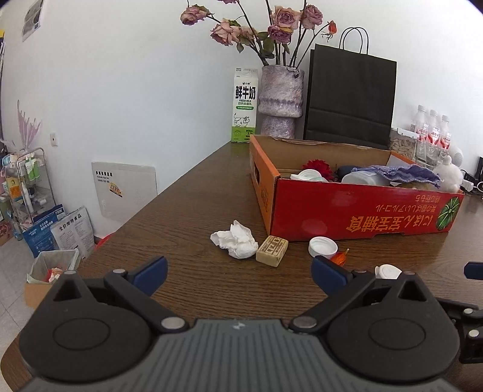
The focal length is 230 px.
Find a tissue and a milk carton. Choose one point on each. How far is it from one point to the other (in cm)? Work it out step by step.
Tissue: pixel (240, 244), depth ≈ 20.4 cm
Milk carton: pixel (245, 90), depth ≈ 60.4 cm
Difference in the image plane ≈ 36.5 cm
Depth difference = 60.4 - 20.4 = 40.0 cm
Total distance = √(difference in the image plane² + depth difference²) = √(36.5² + 40.0²) = 54.2 cm
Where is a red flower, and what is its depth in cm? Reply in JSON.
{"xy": [326, 168], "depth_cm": 38.9}
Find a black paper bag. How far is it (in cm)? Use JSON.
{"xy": [351, 87], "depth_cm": 51.8}
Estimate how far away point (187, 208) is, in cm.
28.9
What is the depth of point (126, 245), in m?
0.21
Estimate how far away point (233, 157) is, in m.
0.52
